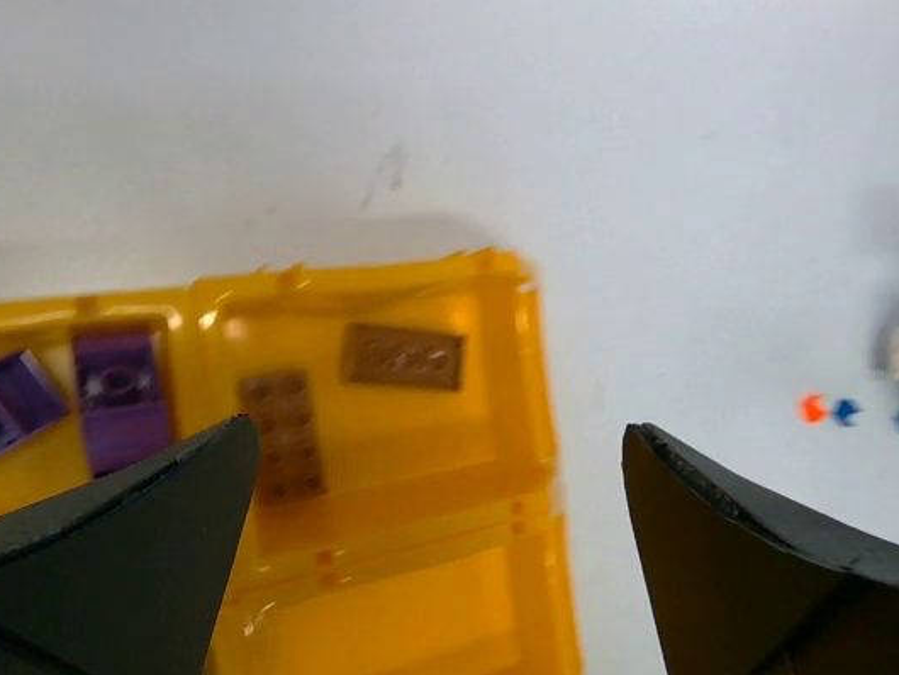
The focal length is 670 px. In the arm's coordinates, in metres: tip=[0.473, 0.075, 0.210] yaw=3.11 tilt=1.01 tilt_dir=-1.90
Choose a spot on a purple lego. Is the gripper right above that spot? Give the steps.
Purple lego: pixel (0, 402)
Where the gripper would land: (289, 410)
Gap right in the image ≈ -0.112 m
Gap up in the image ≈ 0.003 m
Image right, in the arm's axes = (cos(yaw), sin(yaw)) = (cos(3.11), sin(3.11)) = (-1.000, 0.032)
Image up, in the arm's axes = (-sin(yaw), cos(yaw)) = (-0.032, -1.000)
Move = gap right × image right + gap up × image up = -0.112 × (-1.000, 0.032) + 0.003 × (-0.032, -1.000) = (0.112, -0.007) m
Goal = tip + move = (0.473, 0.075) + (0.112, -0.007) = (0.585, 0.068) m
Distance to move = √(0.112² + (-0.007)²) = 0.112 m
Lined up (within 0.02 m)? 0.112 ≥ 0.02, so no
